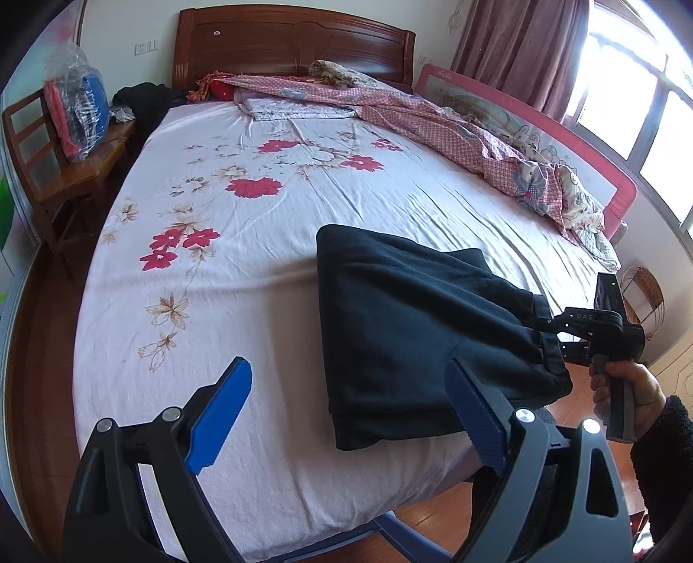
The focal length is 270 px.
- Does point (413,166) or point (547,150) sit farther from the camera? Reply in plain English.
- I'd go with point (547,150).
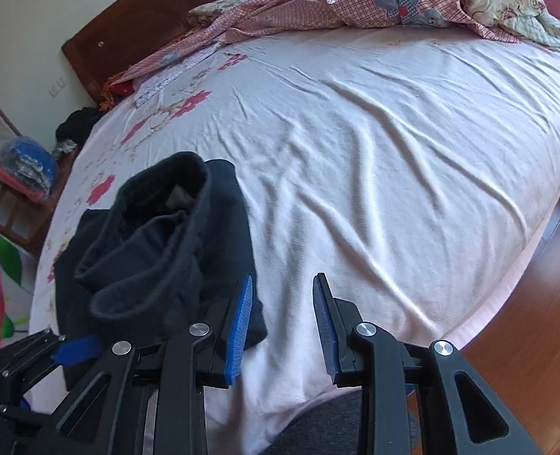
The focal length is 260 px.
- Does point (198,77) or point (231,40) sit farther from the camera? Reply in plain English.
- I'd go with point (231,40).
